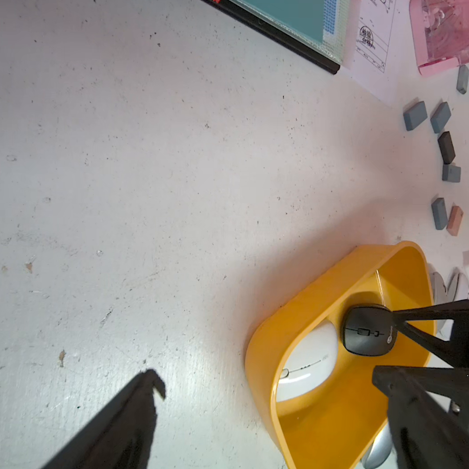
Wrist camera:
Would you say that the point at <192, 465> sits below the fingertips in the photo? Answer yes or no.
Yes
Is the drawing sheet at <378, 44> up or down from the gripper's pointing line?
up
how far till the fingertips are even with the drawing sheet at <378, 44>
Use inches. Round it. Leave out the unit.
15
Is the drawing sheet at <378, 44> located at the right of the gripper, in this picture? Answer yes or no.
Yes
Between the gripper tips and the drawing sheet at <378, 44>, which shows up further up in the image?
The drawing sheet at <378, 44>
